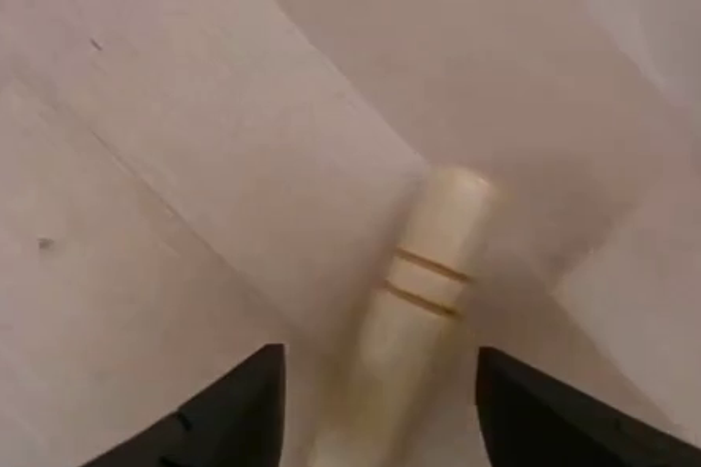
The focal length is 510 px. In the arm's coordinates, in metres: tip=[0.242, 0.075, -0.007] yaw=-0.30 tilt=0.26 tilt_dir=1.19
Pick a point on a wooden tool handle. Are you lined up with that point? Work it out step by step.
Wooden tool handle: at (412, 331)
Where the gripper would land: (389, 369)
Offset right in the image ≈ 0.005 m
Offset up in the image ≈ 0.008 m
Image right, in the arm's axes = (cos(yaw), sin(yaw)) = (cos(-0.30), sin(-0.30)) = (0.955, -0.296)
Image up, in the arm's axes = (-sin(yaw), cos(yaw)) = (0.296, 0.955)
Move = offset right × image right + offset up × image up = 0.005 × (0.955, -0.296) + 0.008 × (0.296, 0.955) = (0.007, 0.006) m
Target = tip + move = (0.242, 0.075) + (0.007, 0.006) = (0.249, 0.081) m
Distance to move = √(0.007² + 0.006²) = 0.009 m
Lined up (within 0.02 m)? 0.009 < 0.02, so yes
